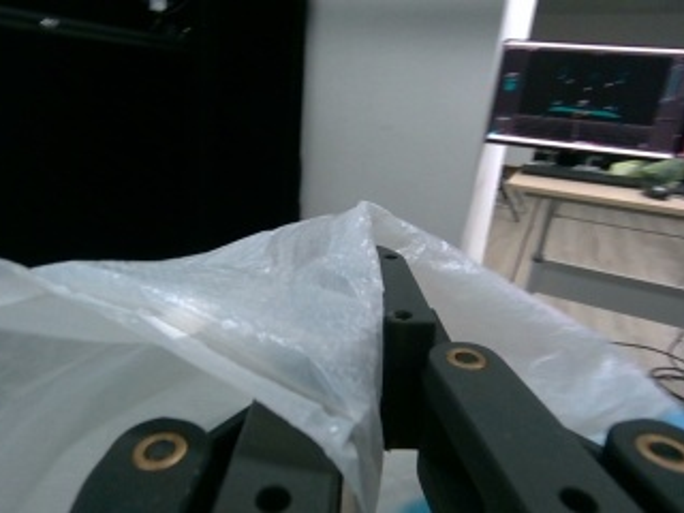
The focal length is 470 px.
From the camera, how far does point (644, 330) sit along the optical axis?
2.189 metres

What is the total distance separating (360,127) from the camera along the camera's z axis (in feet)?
5.960

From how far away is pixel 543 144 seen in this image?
5.492 ft

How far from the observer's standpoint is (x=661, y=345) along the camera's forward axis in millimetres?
2073

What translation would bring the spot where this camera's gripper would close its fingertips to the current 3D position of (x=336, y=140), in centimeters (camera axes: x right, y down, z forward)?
(-2.7, -47.3, 175.3)

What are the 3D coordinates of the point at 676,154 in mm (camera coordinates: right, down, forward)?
(1091, -332, 1570)

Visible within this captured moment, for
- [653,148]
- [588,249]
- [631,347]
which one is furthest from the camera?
[588,249]

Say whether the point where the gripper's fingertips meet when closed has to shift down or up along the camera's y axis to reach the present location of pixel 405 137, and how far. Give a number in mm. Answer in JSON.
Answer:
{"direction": "up", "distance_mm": 454}

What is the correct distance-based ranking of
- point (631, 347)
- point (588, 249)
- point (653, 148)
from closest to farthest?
1. point (653, 148)
2. point (631, 347)
3. point (588, 249)

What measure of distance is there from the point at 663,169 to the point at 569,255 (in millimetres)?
1714

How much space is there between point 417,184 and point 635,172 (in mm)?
718

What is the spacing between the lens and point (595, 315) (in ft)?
7.586

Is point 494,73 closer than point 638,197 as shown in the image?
No

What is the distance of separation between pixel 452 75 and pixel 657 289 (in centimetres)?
104.6

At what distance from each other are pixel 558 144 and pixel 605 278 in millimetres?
524

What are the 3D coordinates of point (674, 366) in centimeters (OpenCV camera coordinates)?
(132.3, 44.1, 191.7)

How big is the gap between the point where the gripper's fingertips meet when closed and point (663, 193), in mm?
1552

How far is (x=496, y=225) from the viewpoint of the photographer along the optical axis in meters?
3.641

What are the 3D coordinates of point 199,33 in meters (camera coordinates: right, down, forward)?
(-0.430, -0.674, 1.374)

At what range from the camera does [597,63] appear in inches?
61.85

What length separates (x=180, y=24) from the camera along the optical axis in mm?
1369

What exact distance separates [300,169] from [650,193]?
3.987 ft

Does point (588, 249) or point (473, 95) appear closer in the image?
point (473, 95)

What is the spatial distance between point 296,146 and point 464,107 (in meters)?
0.649

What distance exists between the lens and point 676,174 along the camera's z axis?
153.1 centimetres

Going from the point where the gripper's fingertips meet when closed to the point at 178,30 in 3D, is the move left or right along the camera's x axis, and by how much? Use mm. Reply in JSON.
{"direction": "left", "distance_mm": 498}

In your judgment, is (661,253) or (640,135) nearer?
(640,135)
